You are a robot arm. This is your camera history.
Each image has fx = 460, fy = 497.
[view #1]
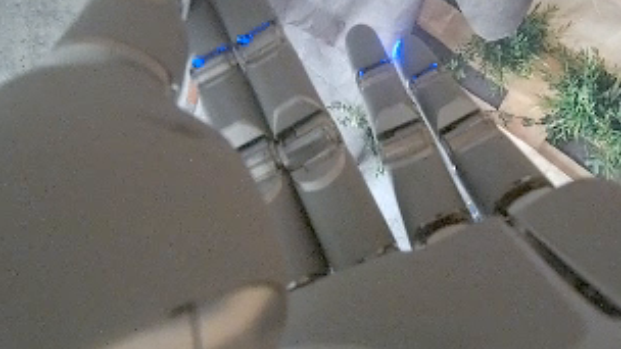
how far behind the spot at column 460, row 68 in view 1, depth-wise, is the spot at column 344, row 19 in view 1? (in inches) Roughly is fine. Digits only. 6
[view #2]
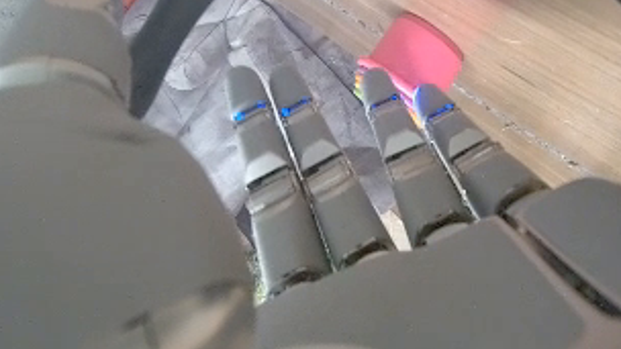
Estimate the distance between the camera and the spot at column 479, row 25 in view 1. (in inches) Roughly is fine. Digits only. 24
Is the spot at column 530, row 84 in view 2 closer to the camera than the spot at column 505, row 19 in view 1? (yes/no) yes
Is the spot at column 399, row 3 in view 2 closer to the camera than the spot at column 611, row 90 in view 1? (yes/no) yes
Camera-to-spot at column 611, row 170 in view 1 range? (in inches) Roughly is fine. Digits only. 21
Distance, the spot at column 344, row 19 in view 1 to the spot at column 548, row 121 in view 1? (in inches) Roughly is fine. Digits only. 15
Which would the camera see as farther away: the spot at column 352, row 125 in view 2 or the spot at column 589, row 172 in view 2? spot at column 352, row 125 in view 2
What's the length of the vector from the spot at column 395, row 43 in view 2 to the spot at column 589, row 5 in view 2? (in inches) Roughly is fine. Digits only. 6
